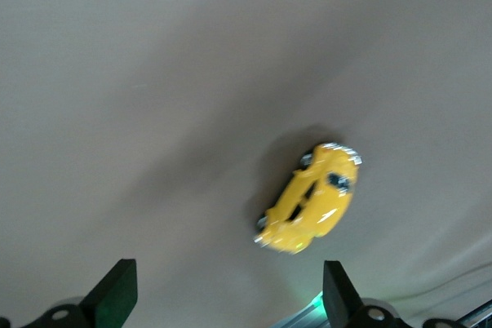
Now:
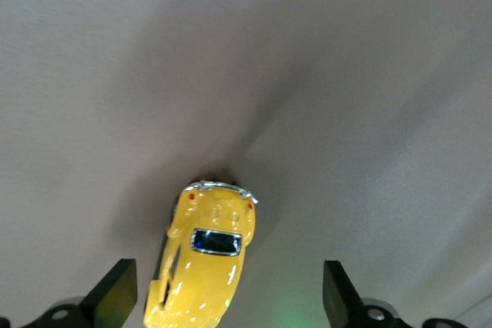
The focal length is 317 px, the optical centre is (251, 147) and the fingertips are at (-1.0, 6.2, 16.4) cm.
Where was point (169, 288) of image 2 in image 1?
[301, 208]
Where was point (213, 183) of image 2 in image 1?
[336, 146]
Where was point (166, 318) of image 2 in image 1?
[285, 231]
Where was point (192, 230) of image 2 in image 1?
[325, 172]
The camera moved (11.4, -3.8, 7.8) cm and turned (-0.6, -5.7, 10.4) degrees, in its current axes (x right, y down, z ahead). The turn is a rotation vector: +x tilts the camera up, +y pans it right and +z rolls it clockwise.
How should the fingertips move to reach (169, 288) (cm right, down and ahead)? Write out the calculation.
Match in image 1: (301, 208)
Lens distortion: small
Without the rotation = (301, 208) rotated by (0.6, 5.7, -10.4) degrees = (344, 193)
Shift in x = 344 - 169 = 175 px
Pixels from centre = 344 - 251 = 93 px
Depth = (focal length * move right - pixels from centre * move ahead) / shift = (317 * 11.4 - 93 * 7.8) / 175 = (3613.8 - 725.4) / 175 = 2888.4 / 175 = 16.5 cm
Right of the camera = (x - centre x) * depth / focal length = (169 - 251) * 16.5 / 317 = -4.3 cm
Down from the camera = (y - centre y) * depth / focal length = (288 - 147) * 16.5 / 317 = 7.3 cm
Offset = (right, down, depth) - fingertips = (-4.3, 7.3, 16.5) - (-1.0, 6.2, 16.4) = (-3.3, 1.1, 0.1) cm
Between the fingers? maybe
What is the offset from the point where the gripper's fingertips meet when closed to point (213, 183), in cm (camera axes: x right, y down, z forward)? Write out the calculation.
Match in image 1: (336, 146)
Lens distortion: small
Without the rotation = (336, 146) rotated by (0.6, 5.7, -10.4) degrees = (369, 124)
Shift in x = 369 - 213 = 156 px
Pixels from centre = 369 - 251 = 118 px
Depth = (focal length * move right - pixels from centre * move ahead) / shift = (317 * 11.4 - 118 * 7.8) / 156 = (3613.8 - 920.4) / 156 = 2693.4 / 156 = 17.3 cm
Right of the camera = (x - centre x) * depth / focal length = (213 - 251) * 17.3 / 317 = -2.1 cm
Down from the camera = (y - centre y) * depth / focal length = (183 - 147) * 17.3 / 317 = 2.0 cm
Offset = (right, down, depth) - fingertips = (-2.1, 2.0, 17.3) - (-1.0, 6.2, 16.4) = (-1.1, -4.2, 0.9) cm
Between the fingers? no
